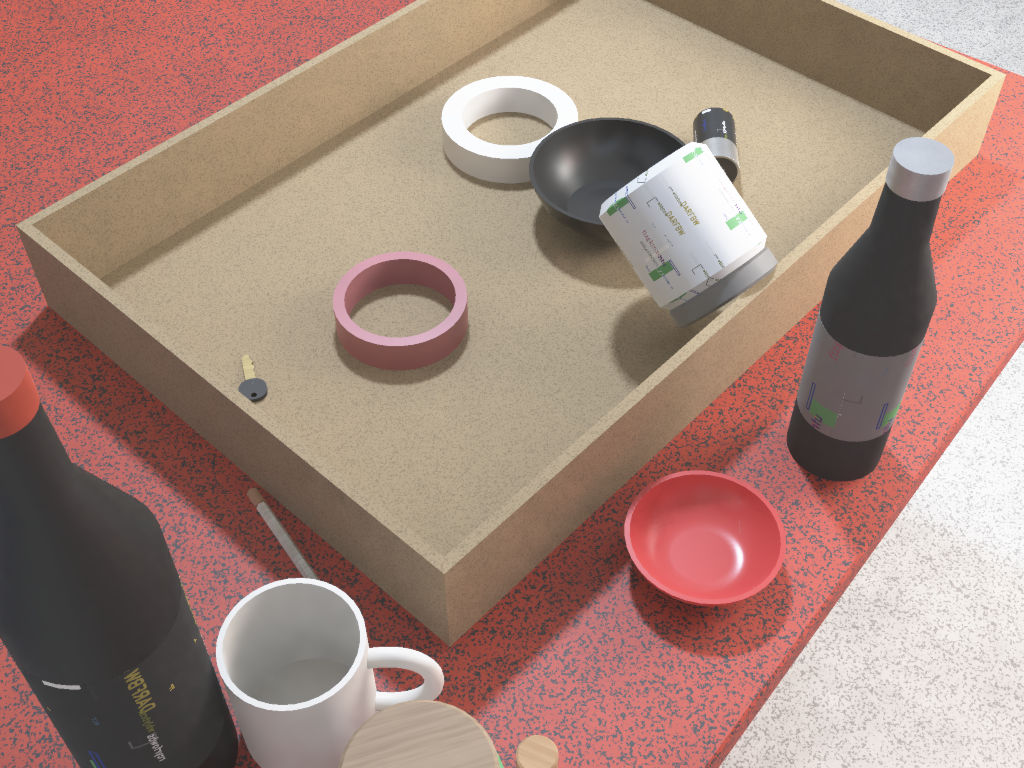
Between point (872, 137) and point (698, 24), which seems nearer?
point (872, 137)

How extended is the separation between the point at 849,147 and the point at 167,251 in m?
0.54

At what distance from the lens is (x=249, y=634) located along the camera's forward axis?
0.64 meters

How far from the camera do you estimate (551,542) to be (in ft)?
2.38

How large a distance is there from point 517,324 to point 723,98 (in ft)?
1.03

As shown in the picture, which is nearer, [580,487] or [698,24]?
[580,487]

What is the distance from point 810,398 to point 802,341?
120mm

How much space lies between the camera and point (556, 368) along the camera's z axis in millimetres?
828

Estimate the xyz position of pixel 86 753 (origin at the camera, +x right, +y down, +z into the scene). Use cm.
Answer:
(-19.6, 17.0, 56.7)

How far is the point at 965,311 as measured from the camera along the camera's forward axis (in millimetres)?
868

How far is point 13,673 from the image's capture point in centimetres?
68.3

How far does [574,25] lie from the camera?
110.1cm

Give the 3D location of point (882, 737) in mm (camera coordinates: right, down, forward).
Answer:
(400, 382, 1331)

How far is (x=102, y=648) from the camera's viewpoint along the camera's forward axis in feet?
1.64

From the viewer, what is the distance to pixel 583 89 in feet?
3.40

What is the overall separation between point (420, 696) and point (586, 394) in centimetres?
25.3

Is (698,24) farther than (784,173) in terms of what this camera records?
Yes
